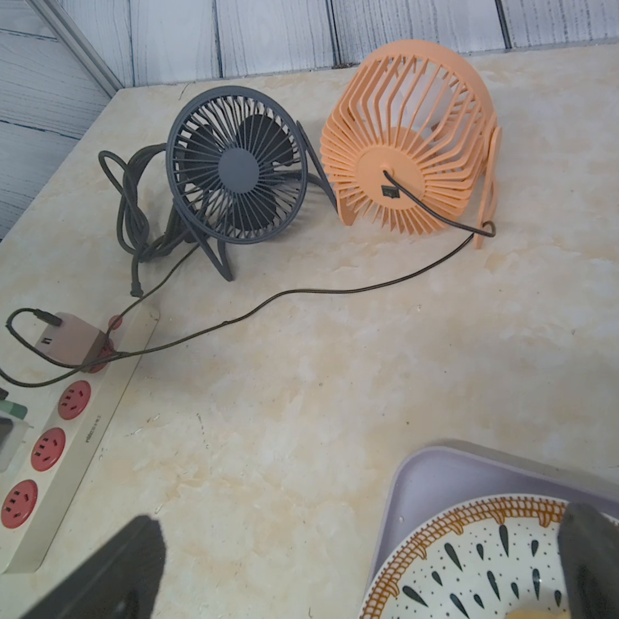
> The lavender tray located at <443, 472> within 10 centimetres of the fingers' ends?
No.
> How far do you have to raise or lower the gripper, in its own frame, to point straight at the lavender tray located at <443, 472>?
12.1 centimetres down.
